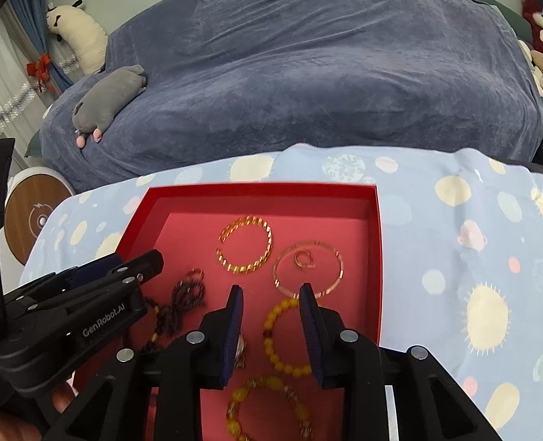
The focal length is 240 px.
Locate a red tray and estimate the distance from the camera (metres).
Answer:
(378,245), 0.154 metres

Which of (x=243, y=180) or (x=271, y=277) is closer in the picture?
(x=271, y=277)

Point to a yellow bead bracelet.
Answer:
(285, 336)

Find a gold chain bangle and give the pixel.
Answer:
(246, 245)

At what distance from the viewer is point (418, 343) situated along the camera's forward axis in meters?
0.140

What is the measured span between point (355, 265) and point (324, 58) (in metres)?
0.726

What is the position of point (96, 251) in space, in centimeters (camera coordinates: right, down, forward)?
(-26.7, 4.3, 28.6)

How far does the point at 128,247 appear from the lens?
0.219 m

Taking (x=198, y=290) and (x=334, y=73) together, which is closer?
(x=198, y=290)

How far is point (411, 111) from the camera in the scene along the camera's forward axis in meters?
0.556

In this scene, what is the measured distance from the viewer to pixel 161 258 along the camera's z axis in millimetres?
161

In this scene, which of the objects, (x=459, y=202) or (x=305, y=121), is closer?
(x=459, y=202)

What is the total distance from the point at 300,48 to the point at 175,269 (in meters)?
0.896

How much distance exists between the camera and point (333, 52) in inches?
26.00

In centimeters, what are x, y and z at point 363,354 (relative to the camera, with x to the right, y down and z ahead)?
(3.1, 4.4, 6.5)

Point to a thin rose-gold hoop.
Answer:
(307, 270)

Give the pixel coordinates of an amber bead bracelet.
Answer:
[269, 420]

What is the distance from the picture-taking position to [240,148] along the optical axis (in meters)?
0.735

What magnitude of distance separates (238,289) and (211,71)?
0.980 m

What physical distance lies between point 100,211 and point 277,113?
1.714ft

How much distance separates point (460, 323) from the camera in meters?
0.135

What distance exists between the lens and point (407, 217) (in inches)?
8.24
